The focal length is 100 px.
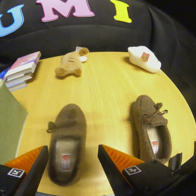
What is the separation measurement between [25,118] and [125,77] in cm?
44.1

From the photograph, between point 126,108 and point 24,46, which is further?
point 24,46

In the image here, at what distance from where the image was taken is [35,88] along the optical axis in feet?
1.316

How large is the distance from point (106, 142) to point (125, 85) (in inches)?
10.27

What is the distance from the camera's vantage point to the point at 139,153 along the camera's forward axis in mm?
211

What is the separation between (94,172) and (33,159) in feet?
0.560

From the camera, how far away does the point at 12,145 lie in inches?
6.84

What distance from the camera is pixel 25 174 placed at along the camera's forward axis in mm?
45

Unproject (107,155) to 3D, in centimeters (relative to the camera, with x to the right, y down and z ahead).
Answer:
(1.5, 7.8, 10.4)

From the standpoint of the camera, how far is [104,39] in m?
0.643

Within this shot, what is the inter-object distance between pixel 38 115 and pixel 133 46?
35.45 inches

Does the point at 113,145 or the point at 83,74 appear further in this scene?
the point at 83,74

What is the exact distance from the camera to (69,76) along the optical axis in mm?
453

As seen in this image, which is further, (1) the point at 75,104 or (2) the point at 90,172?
(1) the point at 75,104

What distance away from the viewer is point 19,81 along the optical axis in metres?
0.374

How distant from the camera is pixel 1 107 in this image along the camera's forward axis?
16.4 centimetres

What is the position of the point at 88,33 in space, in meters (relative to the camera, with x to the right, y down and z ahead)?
(-0.031, -0.523, 0.578)
